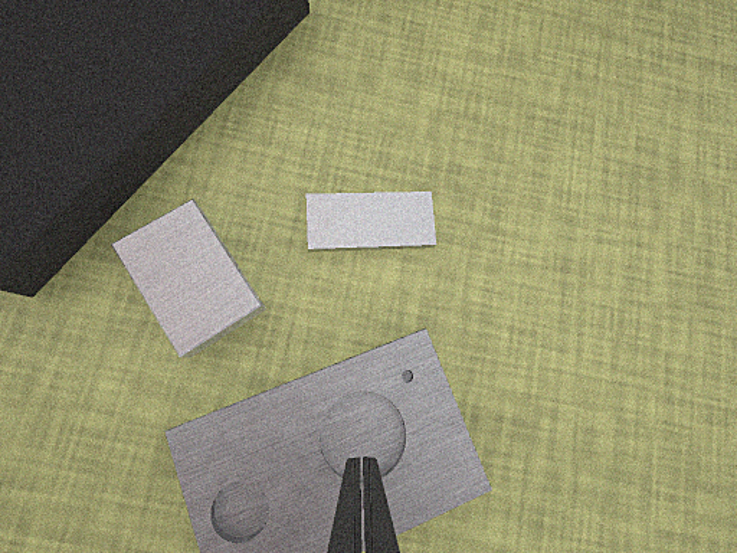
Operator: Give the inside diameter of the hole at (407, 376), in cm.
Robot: 0.5 cm
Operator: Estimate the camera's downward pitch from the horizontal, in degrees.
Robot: 77°
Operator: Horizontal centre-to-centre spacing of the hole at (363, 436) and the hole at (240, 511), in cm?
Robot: 5.8 cm
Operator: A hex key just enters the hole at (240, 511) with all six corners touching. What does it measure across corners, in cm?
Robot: 2.3 cm
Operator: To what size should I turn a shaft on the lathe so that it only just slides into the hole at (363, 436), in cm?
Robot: 3.8 cm
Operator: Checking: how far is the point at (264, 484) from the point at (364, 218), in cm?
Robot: 12.9 cm
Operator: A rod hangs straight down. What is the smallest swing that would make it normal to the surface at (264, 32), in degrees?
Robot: 90°
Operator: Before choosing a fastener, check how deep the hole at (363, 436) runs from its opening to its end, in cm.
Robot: 0.4 cm
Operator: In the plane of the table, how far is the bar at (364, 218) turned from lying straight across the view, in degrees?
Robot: 3°
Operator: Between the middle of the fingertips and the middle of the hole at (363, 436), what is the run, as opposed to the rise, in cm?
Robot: 0.4 cm
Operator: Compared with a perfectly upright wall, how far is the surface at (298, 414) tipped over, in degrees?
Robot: 90°
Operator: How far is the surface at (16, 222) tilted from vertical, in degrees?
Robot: 90°
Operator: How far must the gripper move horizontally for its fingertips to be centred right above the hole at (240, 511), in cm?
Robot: 5.3 cm
